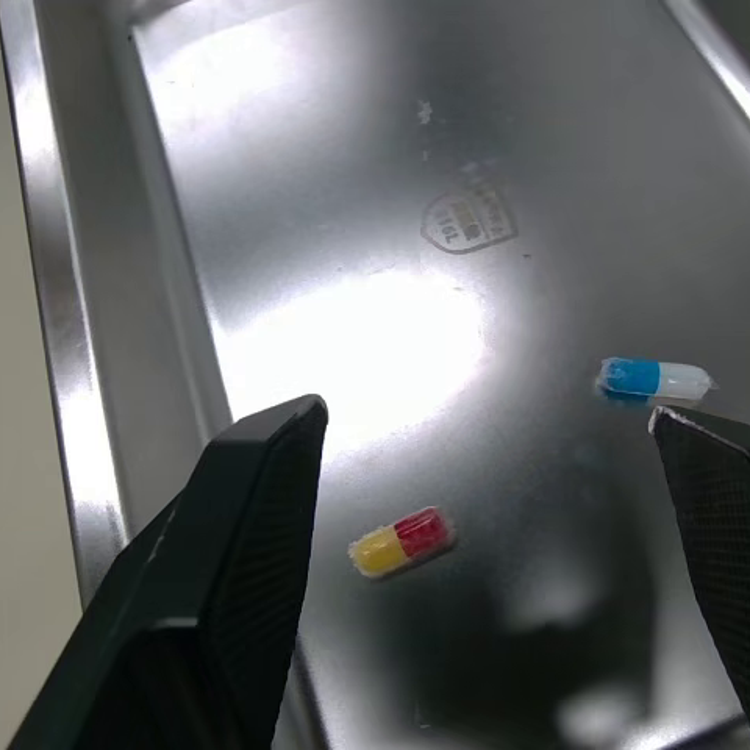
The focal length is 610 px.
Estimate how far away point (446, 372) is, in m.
0.147
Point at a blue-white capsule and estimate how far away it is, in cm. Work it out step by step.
Pixel: (658, 378)
Endpoints: (599, 374), (713, 383)
Apparent span = √((713 − 599)² + (383 − 374)²) = 114 px
Actual span ≈ 2.6 cm
Distance = focal length × actual span / apparent span = 610 × 2.6 / 114 = 13.9 cm
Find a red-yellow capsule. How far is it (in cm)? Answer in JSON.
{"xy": [400, 539], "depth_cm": 12.8}
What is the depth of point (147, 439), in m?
0.129
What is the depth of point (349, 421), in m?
0.144
